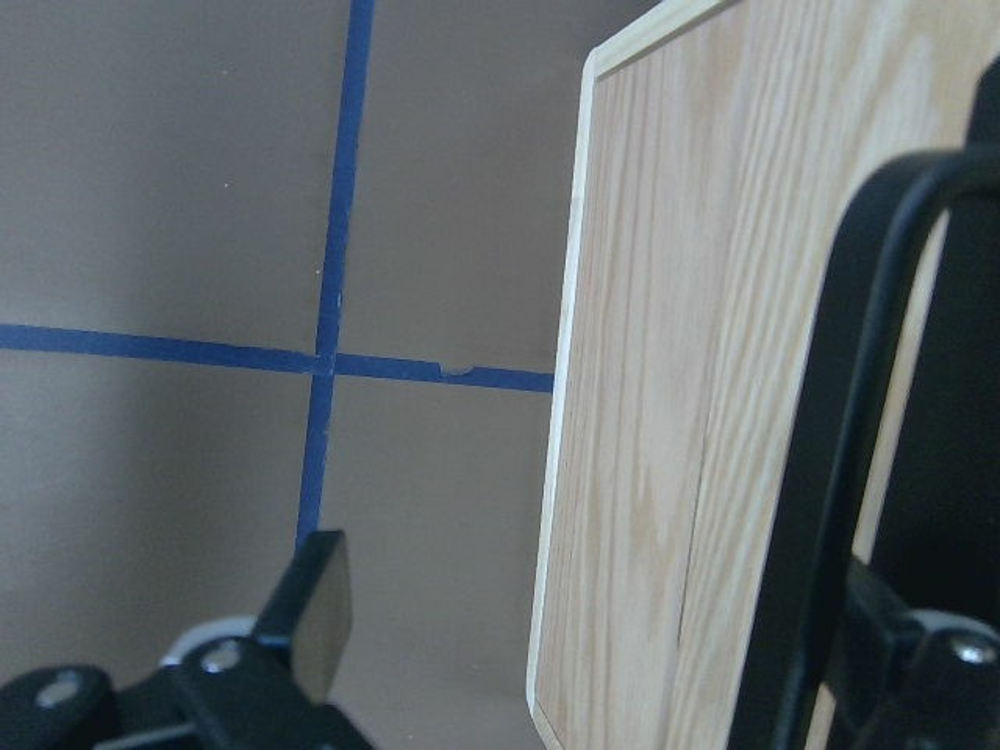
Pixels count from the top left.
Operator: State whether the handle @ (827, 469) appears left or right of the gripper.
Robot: Right.
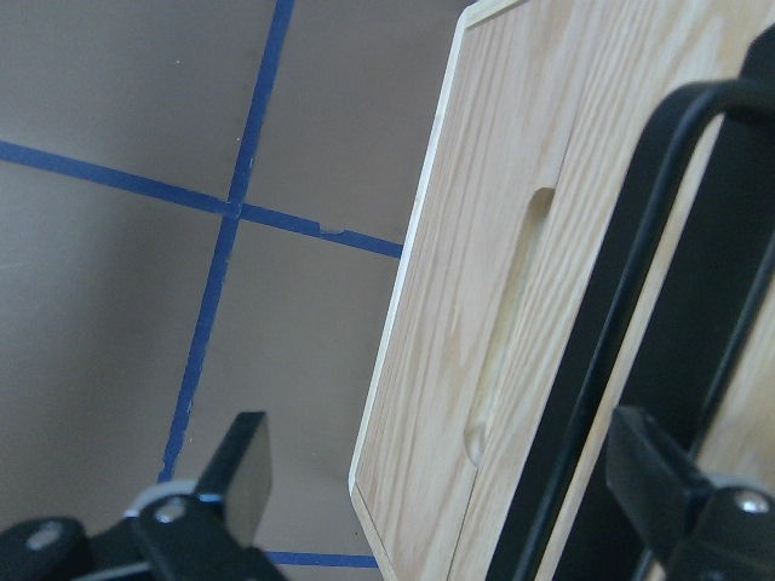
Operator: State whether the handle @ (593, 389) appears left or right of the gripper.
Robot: Right.
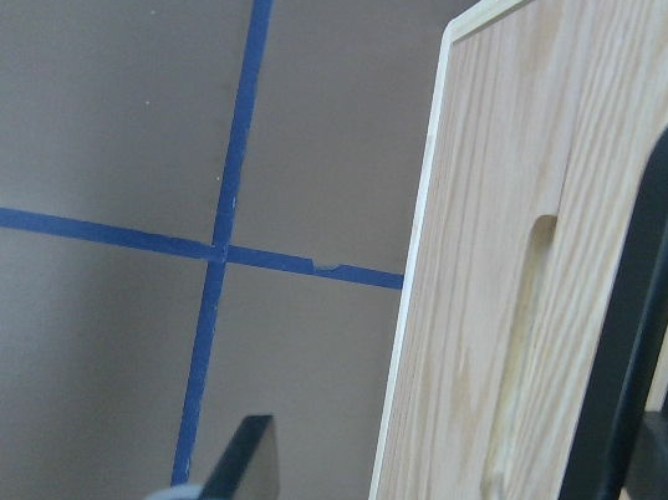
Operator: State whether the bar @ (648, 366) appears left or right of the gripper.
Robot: Right.
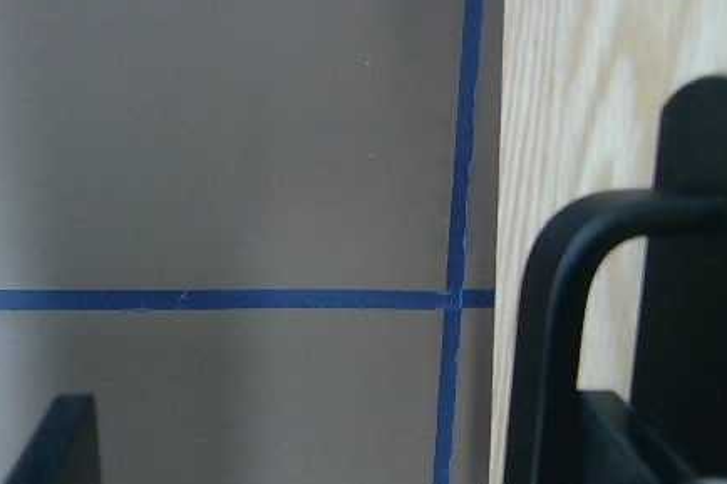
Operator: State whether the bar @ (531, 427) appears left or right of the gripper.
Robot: Right.
